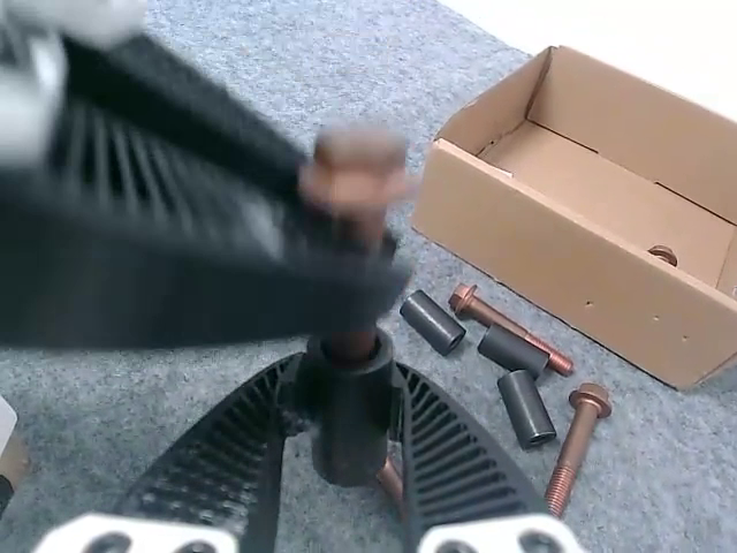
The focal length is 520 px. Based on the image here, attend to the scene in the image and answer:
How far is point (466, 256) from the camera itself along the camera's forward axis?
1.048ft

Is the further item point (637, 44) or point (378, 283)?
point (637, 44)

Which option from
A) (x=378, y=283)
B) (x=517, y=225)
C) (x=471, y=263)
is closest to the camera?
(x=378, y=283)

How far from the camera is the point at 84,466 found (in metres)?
0.218

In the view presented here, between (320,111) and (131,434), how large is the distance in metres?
0.271

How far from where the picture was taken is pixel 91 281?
0.194 ft

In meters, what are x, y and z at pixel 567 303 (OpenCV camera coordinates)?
(0.106, 0.015, 0.293)

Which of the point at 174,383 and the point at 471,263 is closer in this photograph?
the point at 174,383

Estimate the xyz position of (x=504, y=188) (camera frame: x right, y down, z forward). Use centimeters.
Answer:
(6.6, -4.6, 27.2)

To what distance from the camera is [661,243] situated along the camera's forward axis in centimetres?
36.6

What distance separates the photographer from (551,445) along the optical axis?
0.848 ft

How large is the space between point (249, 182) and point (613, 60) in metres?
0.469

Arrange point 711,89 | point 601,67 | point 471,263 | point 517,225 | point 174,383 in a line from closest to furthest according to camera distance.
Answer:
point 174,383 < point 517,225 < point 471,263 < point 601,67 < point 711,89

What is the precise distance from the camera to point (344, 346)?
4.25 inches

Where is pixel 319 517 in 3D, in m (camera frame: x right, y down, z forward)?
(-0.025, 0.102, 0.221)

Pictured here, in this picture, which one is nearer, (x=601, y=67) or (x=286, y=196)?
(x=286, y=196)

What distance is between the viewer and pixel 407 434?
0.103 meters

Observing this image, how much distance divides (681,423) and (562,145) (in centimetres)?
23.4

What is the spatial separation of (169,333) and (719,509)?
286mm

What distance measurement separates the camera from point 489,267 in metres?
0.312

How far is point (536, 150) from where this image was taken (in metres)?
0.412

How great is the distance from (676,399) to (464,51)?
0.370 meters

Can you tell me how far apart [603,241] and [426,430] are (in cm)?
18.8
